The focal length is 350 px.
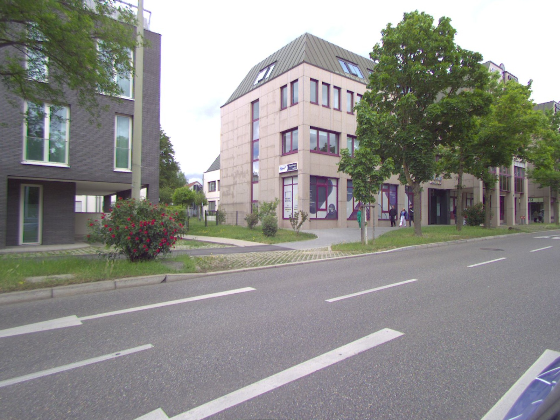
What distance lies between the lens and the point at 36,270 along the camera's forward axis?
22.6ft

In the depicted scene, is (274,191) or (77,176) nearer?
(77,176)

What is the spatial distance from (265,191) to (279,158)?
111 inches

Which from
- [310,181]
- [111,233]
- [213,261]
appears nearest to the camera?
[111,233]

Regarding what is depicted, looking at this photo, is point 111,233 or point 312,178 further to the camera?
point 312,178

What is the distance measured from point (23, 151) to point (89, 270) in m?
10.7

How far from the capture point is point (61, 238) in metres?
16.0

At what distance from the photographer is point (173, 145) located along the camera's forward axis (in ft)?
189

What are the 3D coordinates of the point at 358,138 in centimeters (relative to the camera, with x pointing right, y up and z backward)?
(336, 297, -1507)

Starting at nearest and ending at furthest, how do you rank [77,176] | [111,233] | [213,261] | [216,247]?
[111,233], [213,261], [216,247], [77,176]

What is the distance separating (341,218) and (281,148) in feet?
21.9

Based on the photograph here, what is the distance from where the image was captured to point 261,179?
27.5 metres

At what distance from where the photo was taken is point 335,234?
2010 centimetres

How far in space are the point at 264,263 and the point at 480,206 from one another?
85.0 feet

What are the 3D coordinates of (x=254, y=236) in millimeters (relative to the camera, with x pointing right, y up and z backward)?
(-1422, -1400, -19188)

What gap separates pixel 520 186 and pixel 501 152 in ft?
51.1

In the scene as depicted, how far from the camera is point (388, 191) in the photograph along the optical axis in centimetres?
2975

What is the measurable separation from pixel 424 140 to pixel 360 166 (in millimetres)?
5148

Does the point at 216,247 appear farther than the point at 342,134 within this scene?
No

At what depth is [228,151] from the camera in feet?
105

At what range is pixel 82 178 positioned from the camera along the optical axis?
15371 millimetres

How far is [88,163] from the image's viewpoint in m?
15.5

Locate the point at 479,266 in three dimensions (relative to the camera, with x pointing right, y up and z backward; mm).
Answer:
(5287, -1452, -9449)
